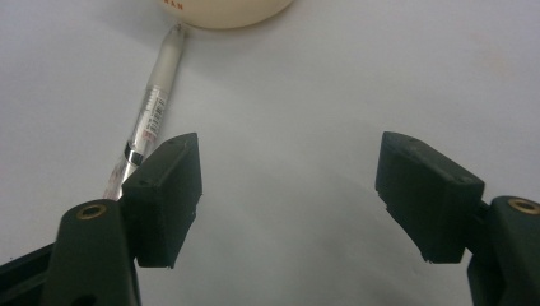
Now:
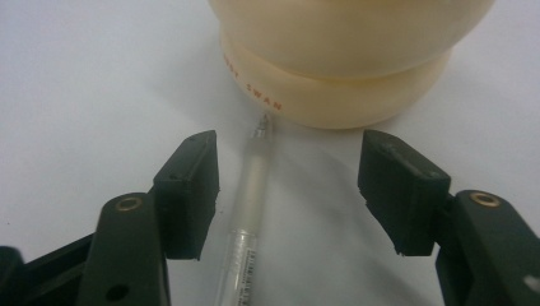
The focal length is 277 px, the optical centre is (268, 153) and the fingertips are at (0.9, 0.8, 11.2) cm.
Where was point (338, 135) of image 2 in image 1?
[236, 35]
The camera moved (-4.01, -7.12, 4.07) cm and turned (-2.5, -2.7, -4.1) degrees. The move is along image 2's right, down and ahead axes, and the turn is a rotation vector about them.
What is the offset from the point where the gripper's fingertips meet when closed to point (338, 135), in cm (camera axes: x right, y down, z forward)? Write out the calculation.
In image 1: (236, 35)
Lens distortion: small
Corrected for the turn = (236, 35) rotated by (2.5, 2.7, 4.1) degrees = (258, 19)
Parallax in y = 19 - 135 = -116 px
Pixels from centre = 19 - 153 = -134 px
Depth = (focal length * move down - pixels from centre * move ahead) / parallax = (277 * (-7.12) - (-134) * 4.07) / (-116) = (-1972.24 - (-545.38)) / (-116) = -1426.86 / (-116) = 12.3 cm
Right of the camera = (x - centre x) * depth / focal length = (338 - 268) * 12.3 / 277 = 3.1 cm
Down from the camera = (y - centre y) * depth / focal length = (135 - 153) * 12.3 / 277 = -0.8 cm
From the fingertips = (right, down, depth) - fingertips = (3.1, -0.8, 12.3) - (0.9, 0.8, 11.2) = (2.2, -1.6, 1.1) cm
Between the fingers? maybe
